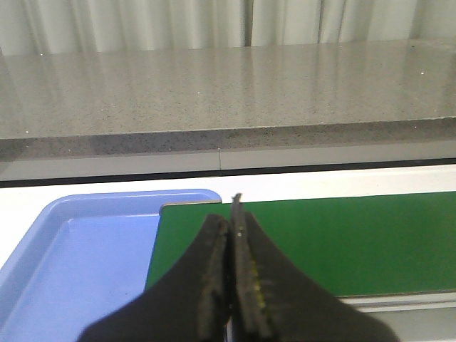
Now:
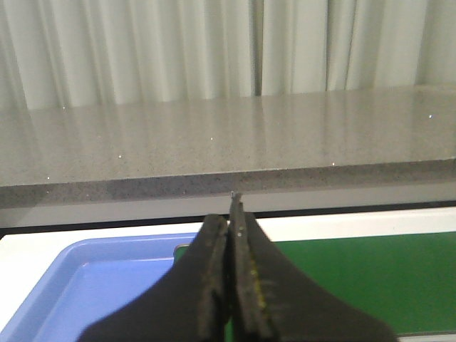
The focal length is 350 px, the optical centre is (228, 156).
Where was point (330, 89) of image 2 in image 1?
[323, 41]
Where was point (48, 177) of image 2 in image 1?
[26, 131]
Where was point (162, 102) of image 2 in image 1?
[147, 51]
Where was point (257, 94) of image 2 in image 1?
[246, 44]
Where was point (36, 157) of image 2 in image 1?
[14, 109]
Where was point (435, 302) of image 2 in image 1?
[414, 262]
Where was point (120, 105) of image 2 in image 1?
[102, 53]
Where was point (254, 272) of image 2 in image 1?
on the gripper
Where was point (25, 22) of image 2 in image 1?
out of view
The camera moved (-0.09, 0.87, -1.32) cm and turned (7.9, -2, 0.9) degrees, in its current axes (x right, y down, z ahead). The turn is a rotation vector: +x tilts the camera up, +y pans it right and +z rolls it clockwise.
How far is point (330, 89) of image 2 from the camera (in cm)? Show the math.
Same point in image 1: (323, 41)
Lens distortion: small
Corrected for the turn = (323, 41) rotated by (-7.9, 2, -0.9) degrees = (331, 90)
Parallax in x = 331 - 330 = 1 px, too small to triangulate
Estimated depth ~ 110.3 cm
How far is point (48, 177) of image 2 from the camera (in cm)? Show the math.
Same point in image 1: (26, 131)
Lens distortion: small
Corrected for the turn = (26, 131) rotated by (-7.9, 2, -0.9) degrees = (42, 182)
Parallax in x = 42 - 48 = -6 px, too small to triangulate
Estimated depth ~ 63.0 cm
